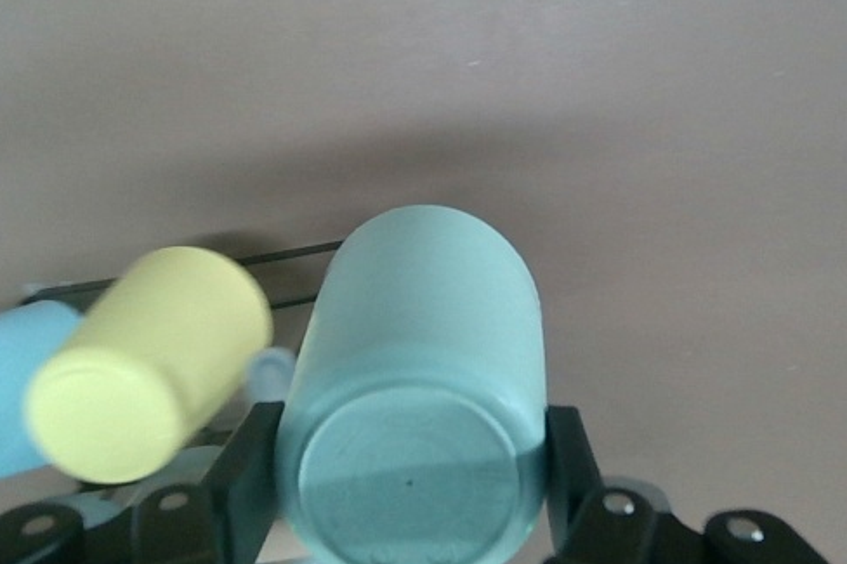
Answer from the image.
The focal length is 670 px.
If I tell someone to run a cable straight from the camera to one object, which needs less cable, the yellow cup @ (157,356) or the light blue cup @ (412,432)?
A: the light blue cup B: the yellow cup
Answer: A
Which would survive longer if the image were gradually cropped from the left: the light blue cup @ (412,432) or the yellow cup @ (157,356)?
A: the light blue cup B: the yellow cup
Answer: A
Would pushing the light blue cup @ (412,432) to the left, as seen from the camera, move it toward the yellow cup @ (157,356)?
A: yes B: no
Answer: A
